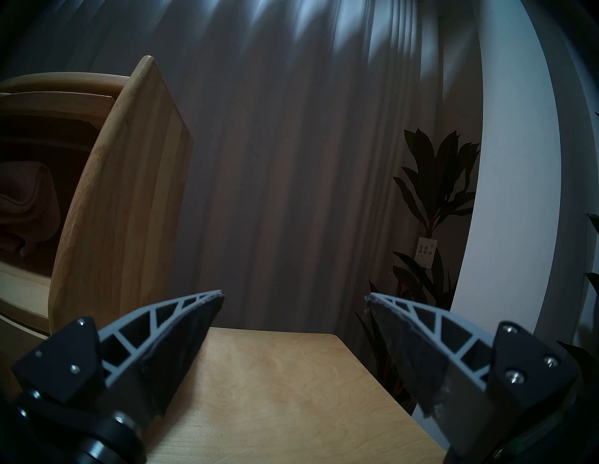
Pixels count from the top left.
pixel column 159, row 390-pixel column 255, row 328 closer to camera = pixel column 159, row 390
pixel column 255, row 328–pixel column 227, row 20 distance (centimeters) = 161.4
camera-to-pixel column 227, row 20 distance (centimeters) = 100.1
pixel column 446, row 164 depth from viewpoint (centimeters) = 100.6
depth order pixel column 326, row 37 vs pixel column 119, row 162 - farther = pixel column 326, row 37
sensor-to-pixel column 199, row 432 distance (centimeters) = 24.4
